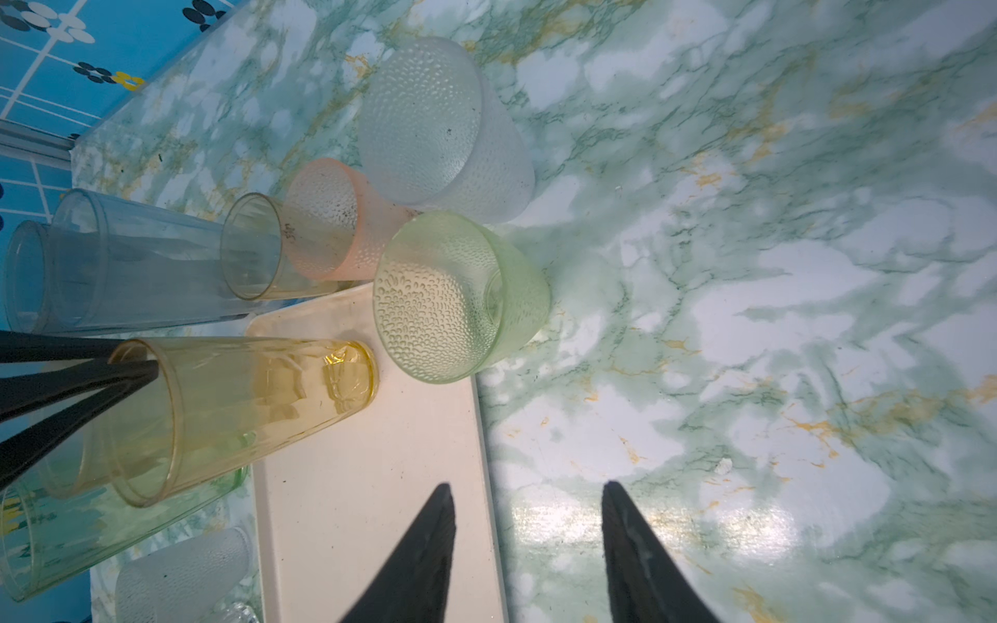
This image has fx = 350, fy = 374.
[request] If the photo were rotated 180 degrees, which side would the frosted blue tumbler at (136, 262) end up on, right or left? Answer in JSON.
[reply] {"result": "right"}
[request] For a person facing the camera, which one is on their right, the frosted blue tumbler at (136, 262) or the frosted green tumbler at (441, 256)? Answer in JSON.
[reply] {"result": "the frosted blue tumbler"}
